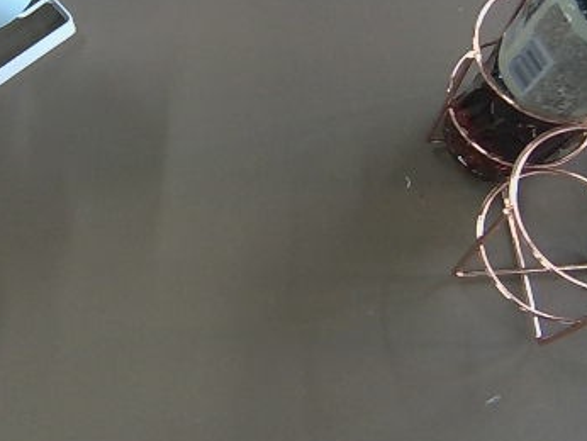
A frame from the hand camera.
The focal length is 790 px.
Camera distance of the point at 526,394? Somewhere near 42.7cm.
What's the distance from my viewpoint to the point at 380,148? The point at 380,148 sits about 46.4cm away.
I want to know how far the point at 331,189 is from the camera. Roughly 45.5cm.
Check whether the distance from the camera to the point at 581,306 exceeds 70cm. no
